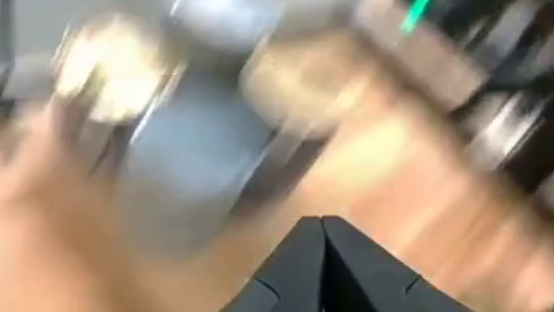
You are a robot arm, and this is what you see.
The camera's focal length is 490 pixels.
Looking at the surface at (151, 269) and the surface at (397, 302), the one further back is the surface at (151, 269).
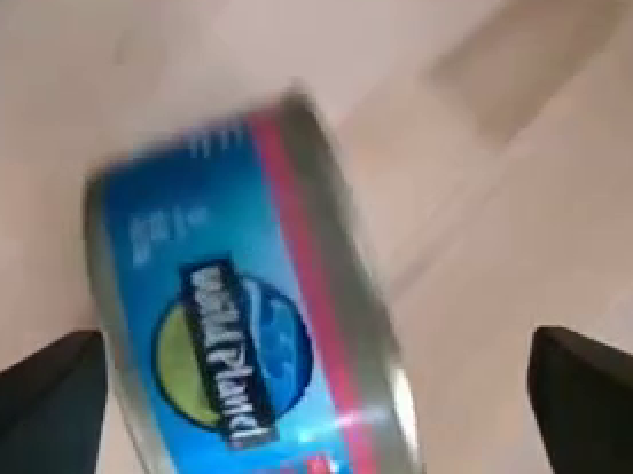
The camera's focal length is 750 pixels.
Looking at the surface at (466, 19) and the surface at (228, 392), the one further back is the surface at (466, 19).
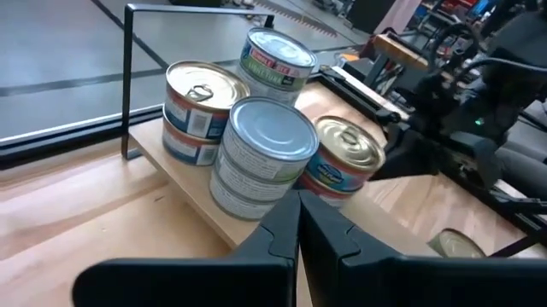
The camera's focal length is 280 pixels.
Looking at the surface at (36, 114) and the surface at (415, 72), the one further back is the surface at (36, 114).
